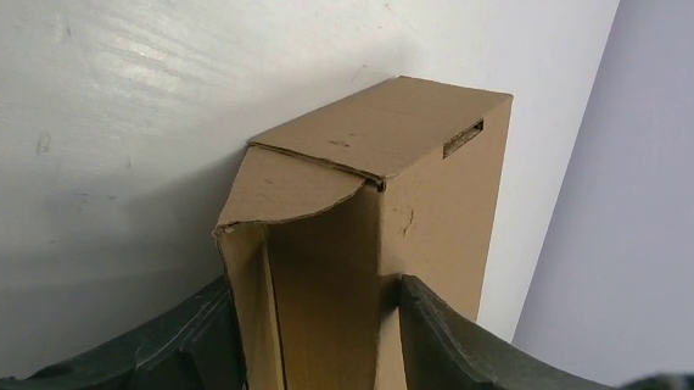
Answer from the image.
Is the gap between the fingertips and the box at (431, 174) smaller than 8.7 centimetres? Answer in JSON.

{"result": true}

